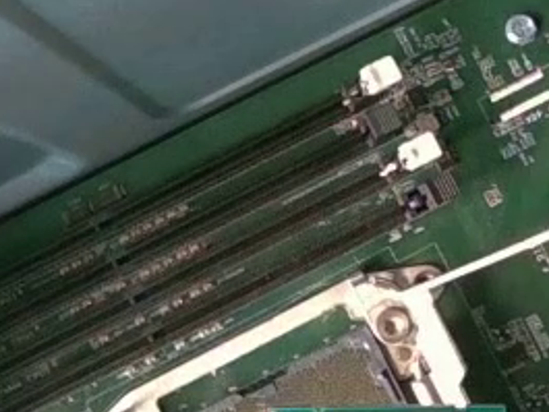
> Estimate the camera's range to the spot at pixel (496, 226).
Around 20.4 cm.
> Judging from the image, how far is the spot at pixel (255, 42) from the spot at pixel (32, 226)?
About 7.8 cm, straight-line.
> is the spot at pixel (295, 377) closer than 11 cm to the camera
No
